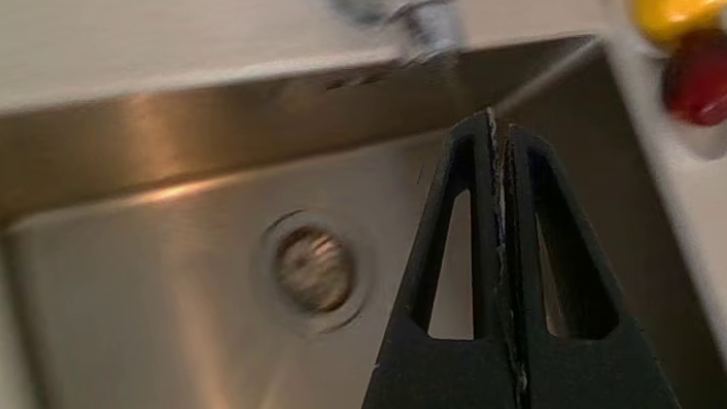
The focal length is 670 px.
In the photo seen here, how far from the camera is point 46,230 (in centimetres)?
56.0

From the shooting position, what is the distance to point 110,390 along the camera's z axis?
1.791ft

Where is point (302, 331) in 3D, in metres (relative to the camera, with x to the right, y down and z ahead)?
(-0.054, 0.115, 0.622)

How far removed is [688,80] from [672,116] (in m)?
0.040

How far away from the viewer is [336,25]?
48.6 centimetres

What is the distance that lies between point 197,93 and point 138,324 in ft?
0.740

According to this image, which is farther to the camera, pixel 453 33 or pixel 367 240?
pixel 367 240

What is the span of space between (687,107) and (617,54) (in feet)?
0.271

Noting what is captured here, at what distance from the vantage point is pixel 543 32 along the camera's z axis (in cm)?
58.0

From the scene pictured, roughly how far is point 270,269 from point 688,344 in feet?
1.294

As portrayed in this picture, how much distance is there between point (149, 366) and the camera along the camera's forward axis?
1.849 ft

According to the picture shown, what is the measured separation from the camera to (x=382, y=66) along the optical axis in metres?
0.506

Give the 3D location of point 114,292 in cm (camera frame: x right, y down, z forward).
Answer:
(-20.1, 7.0, 56.8)

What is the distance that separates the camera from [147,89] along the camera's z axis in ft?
1.366

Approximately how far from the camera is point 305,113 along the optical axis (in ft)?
1.794

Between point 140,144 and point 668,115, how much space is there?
47.0cm

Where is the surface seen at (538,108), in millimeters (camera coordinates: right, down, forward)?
(190, -104, 710)

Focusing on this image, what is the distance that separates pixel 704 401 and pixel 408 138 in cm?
38.7

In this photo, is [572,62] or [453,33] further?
[572,62]

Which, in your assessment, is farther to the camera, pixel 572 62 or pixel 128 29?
pixel 572 62

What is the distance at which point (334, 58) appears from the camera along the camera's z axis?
478 mm
